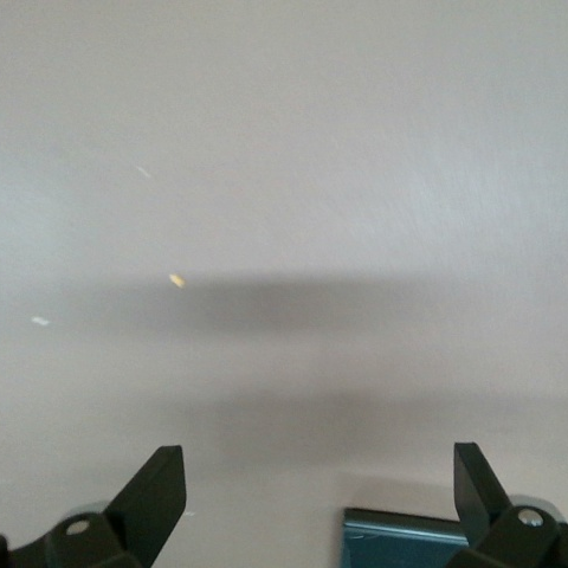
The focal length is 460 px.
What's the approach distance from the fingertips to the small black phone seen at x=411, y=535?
0.071 m
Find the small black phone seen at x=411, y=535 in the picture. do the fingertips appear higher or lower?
higher
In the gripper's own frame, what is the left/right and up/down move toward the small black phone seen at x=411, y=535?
right: 0.044 m; down: 0.083 m
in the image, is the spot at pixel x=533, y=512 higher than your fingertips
no
